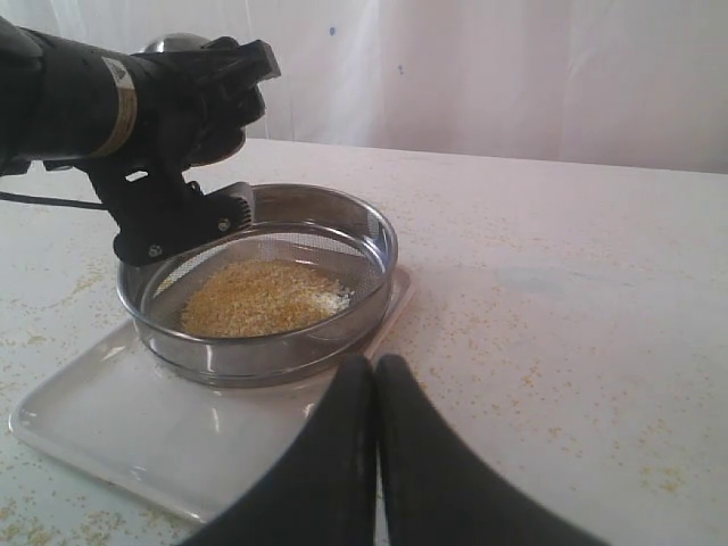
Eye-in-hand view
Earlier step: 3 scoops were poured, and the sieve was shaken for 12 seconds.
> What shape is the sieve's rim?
The sieve's rim is round.
> which one is more distant the sieve at 378,241 or point 19,113
The sieve at 378,241
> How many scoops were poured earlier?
3 scoops were poured.
> Which of point 643,275 and point 150,104 is at the front, depth-wise?
Point 150,104
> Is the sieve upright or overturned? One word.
Upright
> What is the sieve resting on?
A white tray
> Distance from point 631,496 to the sieve at 378,241?
Approximately 24.5 cm
